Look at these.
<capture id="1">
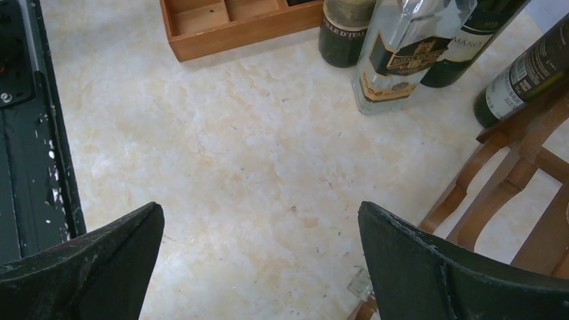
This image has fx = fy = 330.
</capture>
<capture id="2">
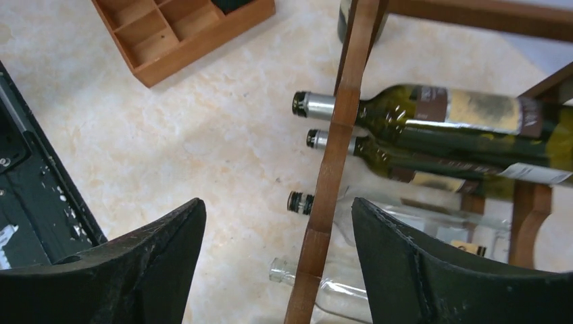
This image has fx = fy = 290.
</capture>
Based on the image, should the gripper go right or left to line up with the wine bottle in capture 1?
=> Right.
